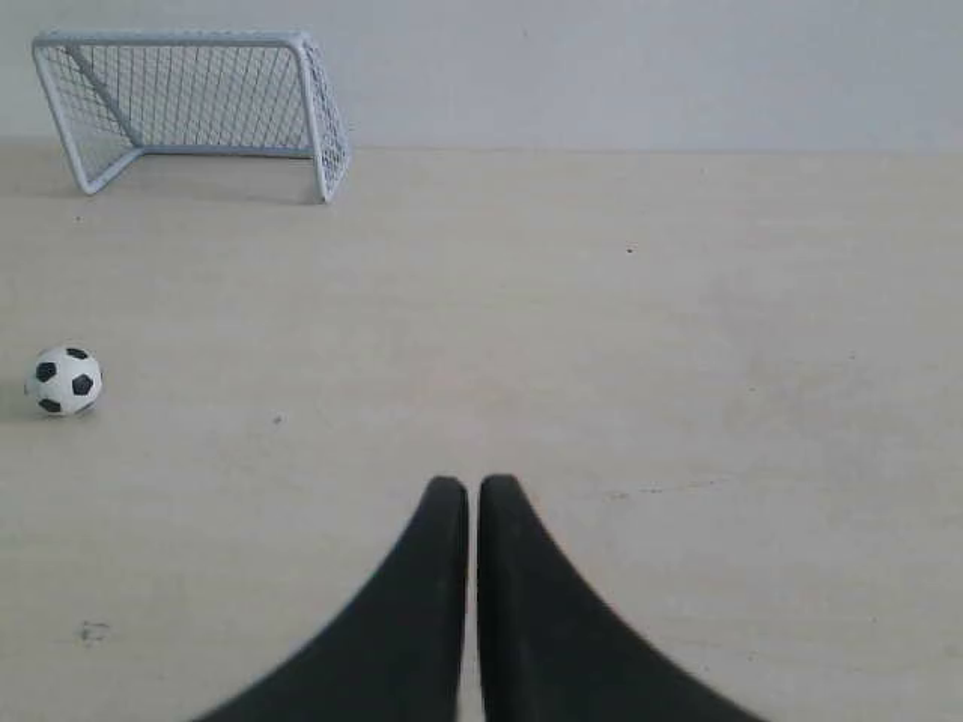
forward distance from fingertips along the gripper's pointing direction to the soccer ball at pixel (65, 381): 248 millimetres.
lateral correction for the soccer ball at pixel (65, 381): Left.
